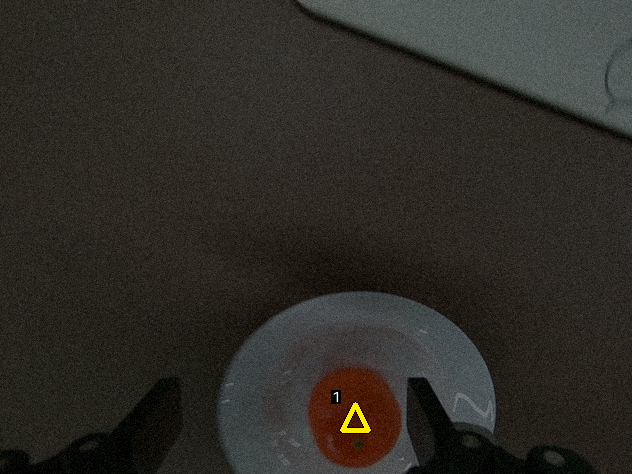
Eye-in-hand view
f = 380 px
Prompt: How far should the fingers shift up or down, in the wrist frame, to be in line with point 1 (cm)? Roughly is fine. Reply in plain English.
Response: To bring the jaws onto point 1 vertically in the wrist view, the gripper should travel 8 cm down.

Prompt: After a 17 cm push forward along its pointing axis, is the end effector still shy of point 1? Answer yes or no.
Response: no

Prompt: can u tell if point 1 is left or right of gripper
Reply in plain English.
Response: To line up with point 1, the gripper must shift right.

